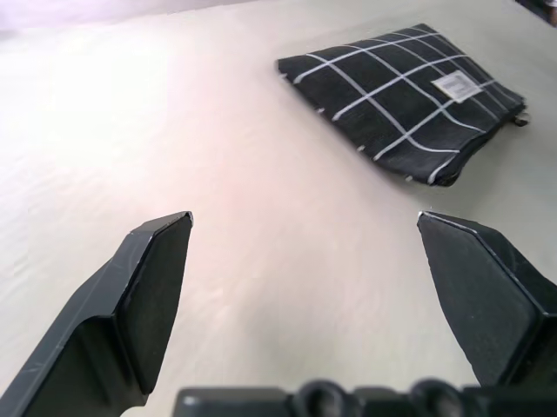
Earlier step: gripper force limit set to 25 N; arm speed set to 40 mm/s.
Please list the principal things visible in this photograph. A black pouch with white grid lines, a pale surface and the two dark gripper fingers are visible.
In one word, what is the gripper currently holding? Nothing
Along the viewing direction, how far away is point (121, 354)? Its depth is about 6.3 cm.
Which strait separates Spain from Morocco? The Strait of Gibraltar separates Spain from Morocco.
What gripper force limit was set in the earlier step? 25 N
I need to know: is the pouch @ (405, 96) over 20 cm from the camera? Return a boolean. true
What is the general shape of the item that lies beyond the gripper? Roughly rectangular and flat
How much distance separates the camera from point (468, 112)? Close to 26.1 cm.
